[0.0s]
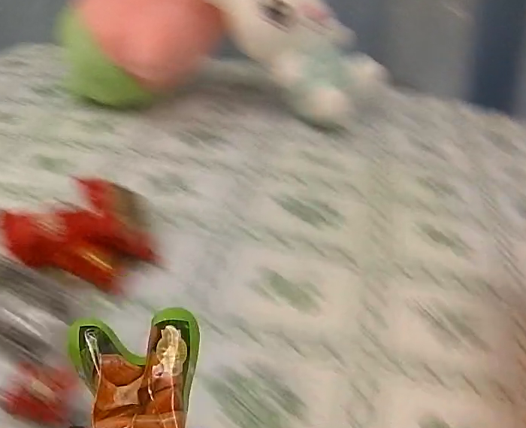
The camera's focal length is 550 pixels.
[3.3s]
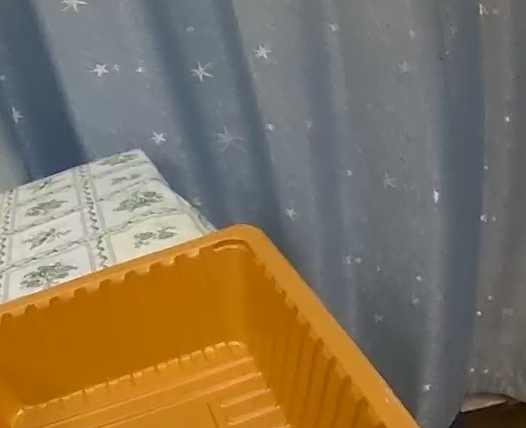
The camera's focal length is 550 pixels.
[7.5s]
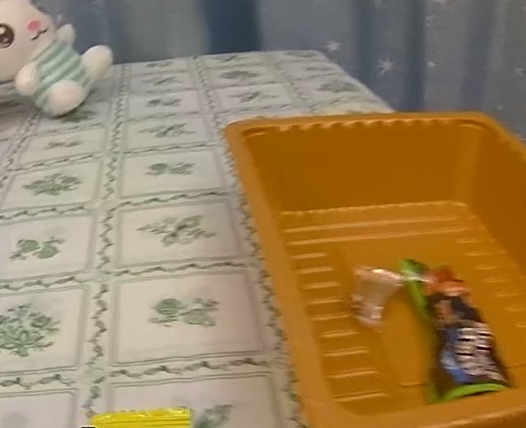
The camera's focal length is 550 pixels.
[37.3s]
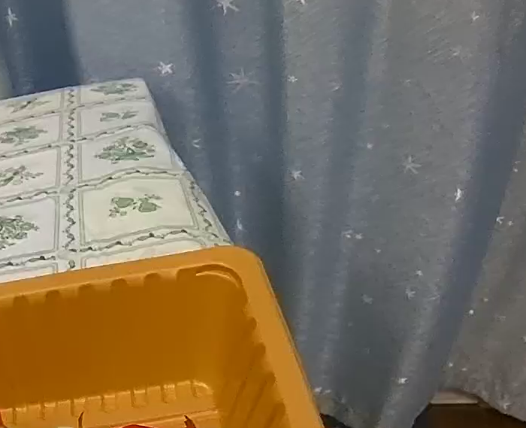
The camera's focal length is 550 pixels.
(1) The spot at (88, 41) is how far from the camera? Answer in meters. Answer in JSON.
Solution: {"value_m": 0.678}
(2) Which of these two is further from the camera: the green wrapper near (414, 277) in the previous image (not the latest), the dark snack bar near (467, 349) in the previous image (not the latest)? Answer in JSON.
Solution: {"value": "green wrapper"}
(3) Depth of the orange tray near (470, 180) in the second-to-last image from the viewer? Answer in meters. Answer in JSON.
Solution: {"value_m": 0.436}
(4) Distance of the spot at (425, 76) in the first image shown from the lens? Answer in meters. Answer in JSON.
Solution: {"value_m": 0.731}
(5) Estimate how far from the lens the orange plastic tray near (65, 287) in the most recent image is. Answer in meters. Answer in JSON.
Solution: {"value_m": 0.261}
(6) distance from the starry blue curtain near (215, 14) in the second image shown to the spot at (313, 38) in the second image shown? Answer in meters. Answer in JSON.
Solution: {"value_m": 0.141}
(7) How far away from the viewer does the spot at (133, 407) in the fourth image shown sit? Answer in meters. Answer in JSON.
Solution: {"value_m": 0.277}
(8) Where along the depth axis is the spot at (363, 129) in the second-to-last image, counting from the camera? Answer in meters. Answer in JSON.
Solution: {"value_m": 0.418}
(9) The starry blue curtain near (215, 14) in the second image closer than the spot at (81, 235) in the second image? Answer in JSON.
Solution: {"value": false}
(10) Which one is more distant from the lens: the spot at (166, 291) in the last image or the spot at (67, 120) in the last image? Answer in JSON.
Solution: {"value": "spot at (67, 120) in the last image"}
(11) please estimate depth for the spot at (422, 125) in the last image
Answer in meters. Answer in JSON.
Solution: {"value_m": 0.715}
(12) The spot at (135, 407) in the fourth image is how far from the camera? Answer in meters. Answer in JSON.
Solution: {"value_m": 0.277}
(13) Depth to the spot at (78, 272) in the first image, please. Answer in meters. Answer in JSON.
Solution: {"value_m": 0.307}
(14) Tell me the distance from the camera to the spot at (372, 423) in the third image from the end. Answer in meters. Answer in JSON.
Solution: {"value_m": 0.211}
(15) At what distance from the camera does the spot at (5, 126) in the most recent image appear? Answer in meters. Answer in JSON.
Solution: {"value_m": 0.564}
